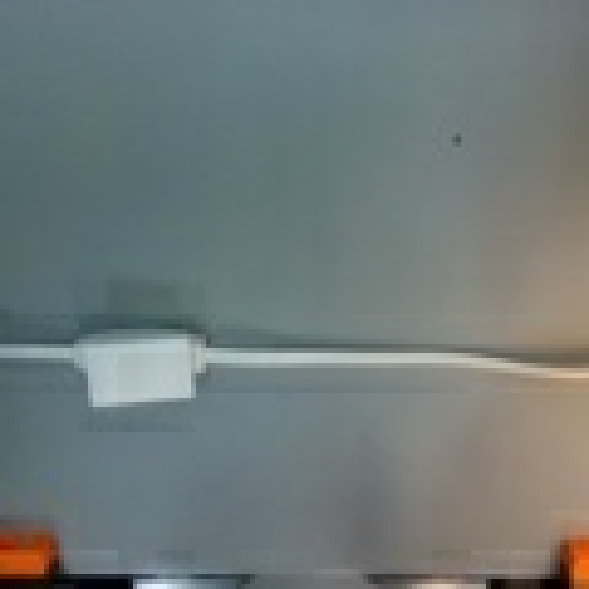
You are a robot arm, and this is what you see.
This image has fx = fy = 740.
The distance from the camera to pixel [223, 22] is 12 in.
Relative to the camera, pixel [390, 238] sits at a depth of 13 in.
A straight line from pixel [390, 238] to pixel [346, 355] would be 2 in long.
The estimated depth of pixel [31, 429] from the camera is 14 in.
Of pixel [36, 424] and pixel [203, 17], the more distant from the viewpoint is pixel [36, 424].
The estimated depth of pixel [346, 355] from the camera is 13 in.
distance from pixel [203, 80] to pixel [203, 17] is roughly 1 in
Pixel [223, 22] lies at a distance from pixel [31, 429] of about 8 in.
